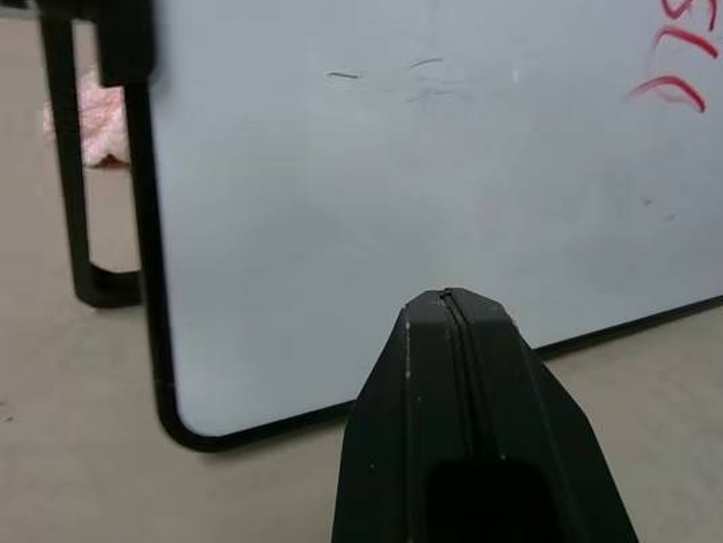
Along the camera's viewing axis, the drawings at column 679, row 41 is 16 cm out.
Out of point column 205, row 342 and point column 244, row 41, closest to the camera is point column 244, row 41.
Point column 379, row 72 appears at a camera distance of 13 cm.
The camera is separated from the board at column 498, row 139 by 15 cm.
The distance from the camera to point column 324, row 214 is 14 cm.
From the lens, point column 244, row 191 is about 13 cm away.
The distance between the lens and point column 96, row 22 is 10 cm.
